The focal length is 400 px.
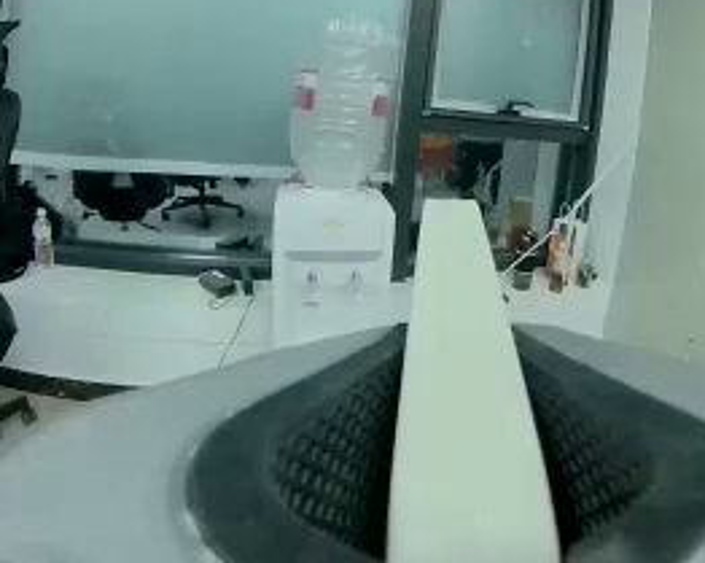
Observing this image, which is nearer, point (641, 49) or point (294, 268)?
point (294, 268)

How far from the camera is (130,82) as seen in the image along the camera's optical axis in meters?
1.37

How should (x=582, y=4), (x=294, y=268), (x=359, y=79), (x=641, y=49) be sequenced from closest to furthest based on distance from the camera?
(x=359, y=79) < (x=294, y=268) < (x=641, y=49) < (x=582, y=4)

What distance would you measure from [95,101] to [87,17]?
31.6 centimetres

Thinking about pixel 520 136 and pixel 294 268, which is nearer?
pixel 294 268

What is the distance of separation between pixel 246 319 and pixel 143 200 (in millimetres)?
1170

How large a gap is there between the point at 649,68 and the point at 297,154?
1.45 meters

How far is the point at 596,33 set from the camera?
138.5cm

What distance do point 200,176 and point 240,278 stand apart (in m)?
0.43

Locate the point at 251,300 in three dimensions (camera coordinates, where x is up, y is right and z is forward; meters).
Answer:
(-0.074, -0.360, 1.542)

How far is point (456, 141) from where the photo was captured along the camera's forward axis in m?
1.75

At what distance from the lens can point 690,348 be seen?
4.307 ft

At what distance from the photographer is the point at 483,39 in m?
1.40

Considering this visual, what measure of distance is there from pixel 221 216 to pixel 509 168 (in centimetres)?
143.9

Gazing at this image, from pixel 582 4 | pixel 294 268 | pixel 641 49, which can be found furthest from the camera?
pixel 582 4

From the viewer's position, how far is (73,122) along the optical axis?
1.41 meters

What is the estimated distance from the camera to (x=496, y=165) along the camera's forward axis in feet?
6.21

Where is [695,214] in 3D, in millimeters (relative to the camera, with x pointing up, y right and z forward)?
(153, 1225, 1150)

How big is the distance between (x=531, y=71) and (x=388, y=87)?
0.95m

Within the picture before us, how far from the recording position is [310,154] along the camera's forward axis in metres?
1.03

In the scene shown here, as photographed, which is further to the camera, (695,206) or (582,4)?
(582,4)

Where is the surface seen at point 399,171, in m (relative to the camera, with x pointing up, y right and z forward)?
(0.423, 0.176, 1.549)

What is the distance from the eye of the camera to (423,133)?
1.51m
